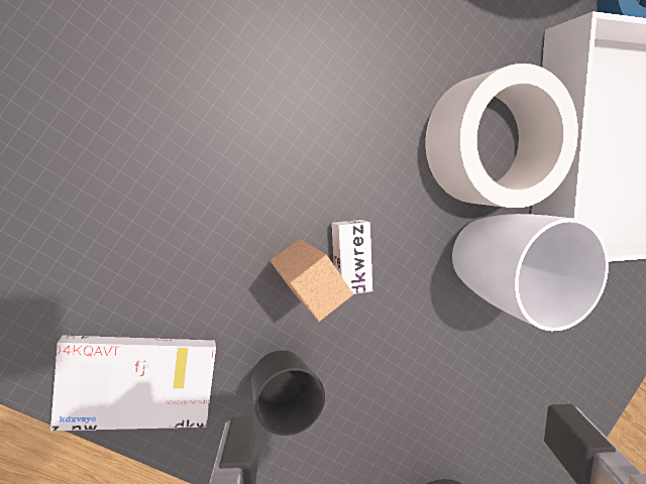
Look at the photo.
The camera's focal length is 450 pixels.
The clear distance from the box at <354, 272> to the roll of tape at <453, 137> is 7.1 centimetres.
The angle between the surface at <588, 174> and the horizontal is 0 degrees.
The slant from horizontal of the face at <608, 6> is 90 degrees.
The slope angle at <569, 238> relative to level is 88 degrees.
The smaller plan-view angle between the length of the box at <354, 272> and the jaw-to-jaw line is 88 degrees.
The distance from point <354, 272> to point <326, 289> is 6.4 centimetres.
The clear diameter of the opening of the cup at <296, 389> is 4.7 centimetres.
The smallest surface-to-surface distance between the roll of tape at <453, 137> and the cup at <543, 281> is 0.5 centimetres.
